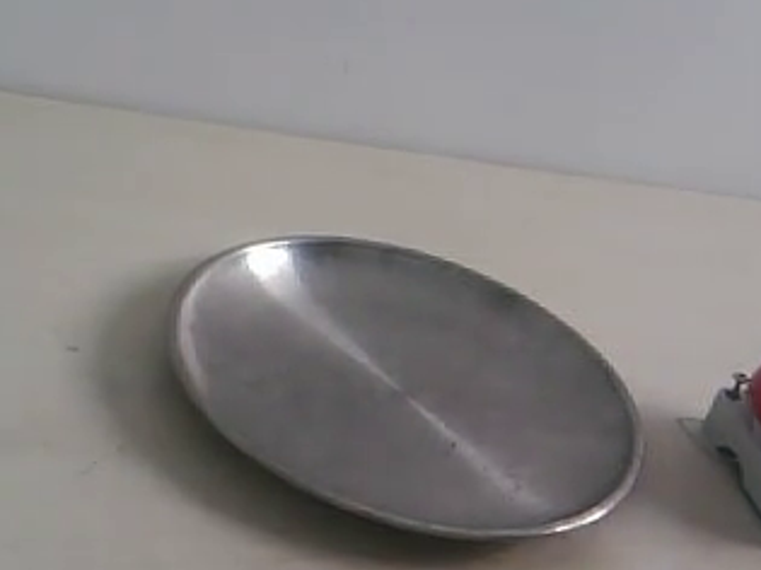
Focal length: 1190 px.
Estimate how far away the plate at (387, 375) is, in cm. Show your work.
Real size ≈ 19.7 cm
Edge pixels: (174, 305), (635, 470)
Apparent size = √((635 − 174)² + (470 − 305)²) = 490 px
Distance = focal length × real size ÷ apparent size = 1190 × 19.7 ÷ 490 = 47.8 cm
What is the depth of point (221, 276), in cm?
51.0
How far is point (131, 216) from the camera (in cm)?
56.8
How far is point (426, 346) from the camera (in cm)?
53.6
